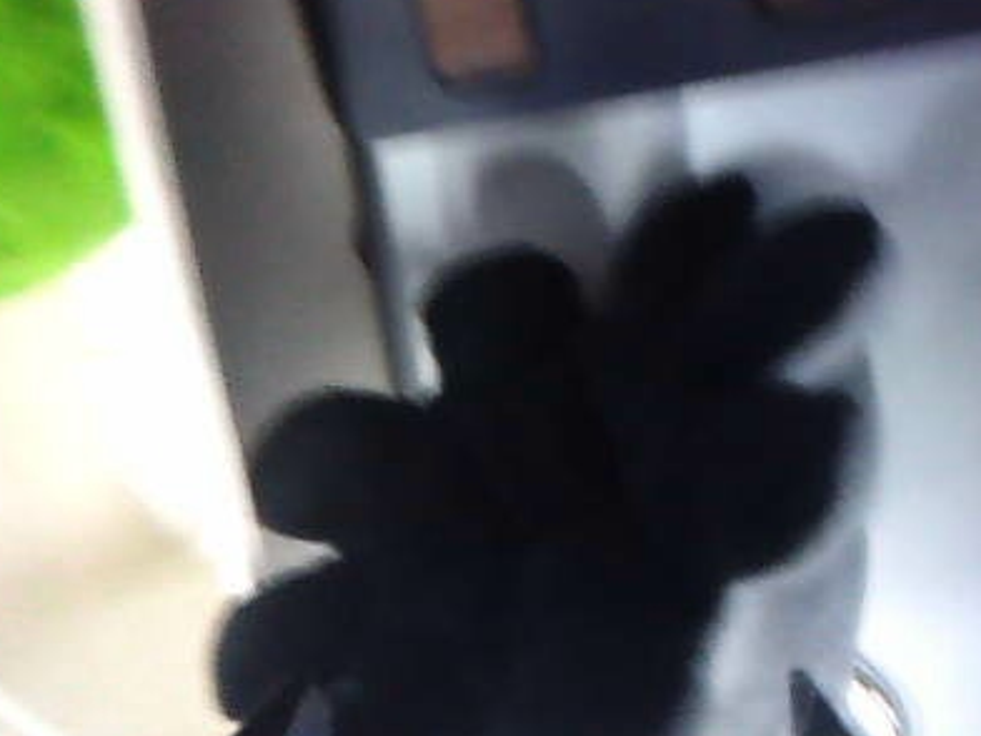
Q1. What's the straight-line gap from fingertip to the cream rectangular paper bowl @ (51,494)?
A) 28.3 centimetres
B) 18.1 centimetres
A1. B

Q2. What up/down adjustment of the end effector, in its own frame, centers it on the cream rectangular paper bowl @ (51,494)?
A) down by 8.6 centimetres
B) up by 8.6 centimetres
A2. A

